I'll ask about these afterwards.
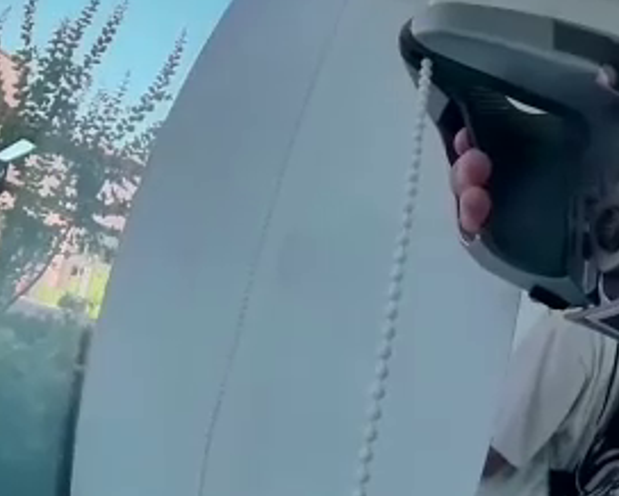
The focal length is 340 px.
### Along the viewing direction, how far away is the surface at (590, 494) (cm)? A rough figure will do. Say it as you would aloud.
Thirty-six centimetres

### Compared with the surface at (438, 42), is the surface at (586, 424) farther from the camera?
Yes

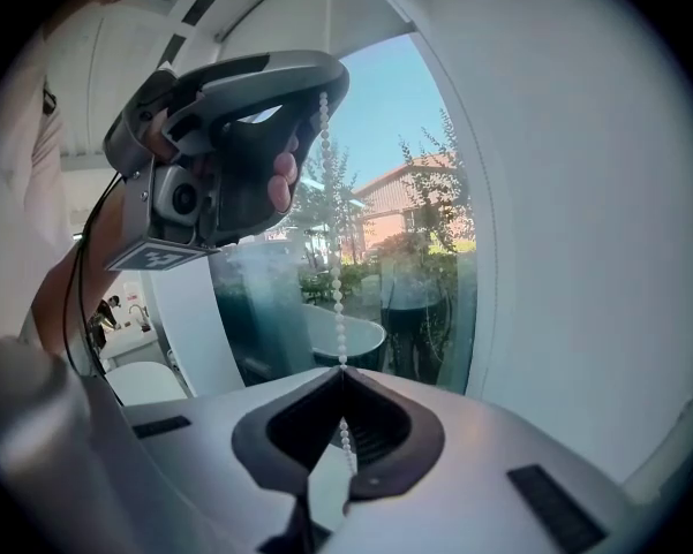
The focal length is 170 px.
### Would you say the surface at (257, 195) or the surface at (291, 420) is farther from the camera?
The surface at (257, 195)

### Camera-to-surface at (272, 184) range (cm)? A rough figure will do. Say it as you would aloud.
Nine centimetres

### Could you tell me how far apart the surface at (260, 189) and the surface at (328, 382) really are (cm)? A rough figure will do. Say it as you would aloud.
Twelve centimetres

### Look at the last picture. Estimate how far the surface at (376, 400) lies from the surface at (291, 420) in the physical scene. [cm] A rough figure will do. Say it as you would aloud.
Four centimetres

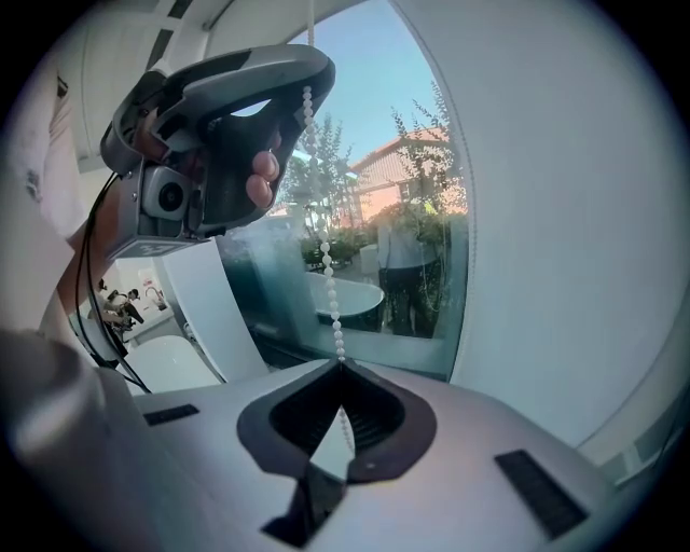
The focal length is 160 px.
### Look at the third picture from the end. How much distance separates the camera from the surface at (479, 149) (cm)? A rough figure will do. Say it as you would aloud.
Fourteen centimetres

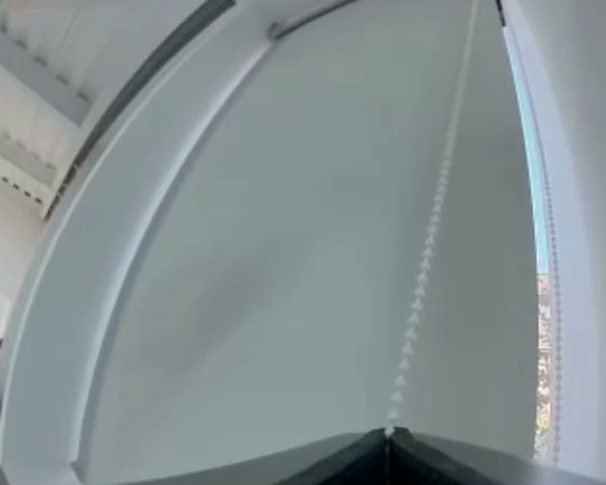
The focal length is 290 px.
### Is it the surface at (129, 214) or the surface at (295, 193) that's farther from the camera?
The surface at (129, 214)

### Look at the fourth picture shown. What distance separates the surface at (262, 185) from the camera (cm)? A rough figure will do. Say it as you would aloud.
Forty-two centimetres

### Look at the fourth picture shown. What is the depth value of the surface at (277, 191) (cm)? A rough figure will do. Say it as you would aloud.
Thirty-nine centimetres

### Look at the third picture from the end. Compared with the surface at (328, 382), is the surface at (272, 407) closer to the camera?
Yes

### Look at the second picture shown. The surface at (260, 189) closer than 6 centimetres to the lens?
No

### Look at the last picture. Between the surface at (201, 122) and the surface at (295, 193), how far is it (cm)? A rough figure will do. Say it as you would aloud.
Fifty-nine centimetres

